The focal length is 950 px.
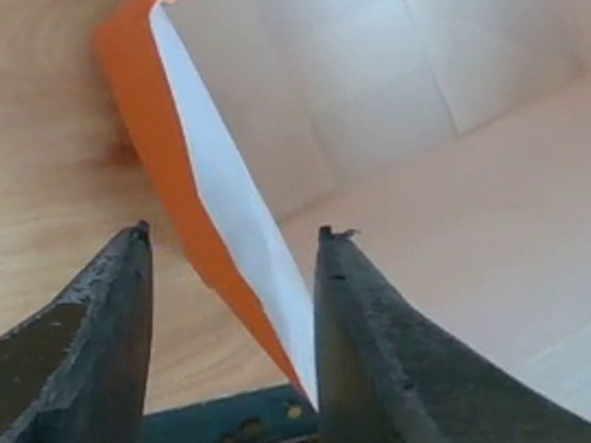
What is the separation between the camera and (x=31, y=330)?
0.101 metres

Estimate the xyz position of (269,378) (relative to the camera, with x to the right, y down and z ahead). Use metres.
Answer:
(-0.013, 0.070, 0.434)

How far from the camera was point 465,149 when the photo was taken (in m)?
0.403

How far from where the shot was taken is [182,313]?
0.421m

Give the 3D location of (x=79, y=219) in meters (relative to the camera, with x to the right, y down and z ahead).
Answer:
(-0.093, -0.001, 0.404)

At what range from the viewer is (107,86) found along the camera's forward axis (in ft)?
1.301

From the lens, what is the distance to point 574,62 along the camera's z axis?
424 millimetres

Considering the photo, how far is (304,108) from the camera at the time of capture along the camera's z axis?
1.364ft

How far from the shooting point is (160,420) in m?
0.433

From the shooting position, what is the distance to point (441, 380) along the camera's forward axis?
0.299ft

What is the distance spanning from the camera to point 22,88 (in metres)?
0.390

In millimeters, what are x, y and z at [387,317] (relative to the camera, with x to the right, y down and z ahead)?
(10, 10, 108)
